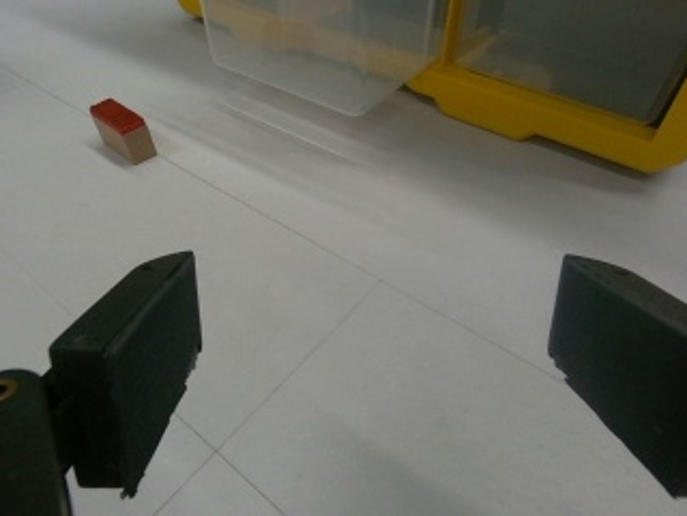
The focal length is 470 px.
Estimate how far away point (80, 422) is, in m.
0.065
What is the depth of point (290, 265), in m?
0.208
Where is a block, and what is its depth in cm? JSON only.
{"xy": [123, 130], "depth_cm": 24.5}
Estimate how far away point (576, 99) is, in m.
0.246
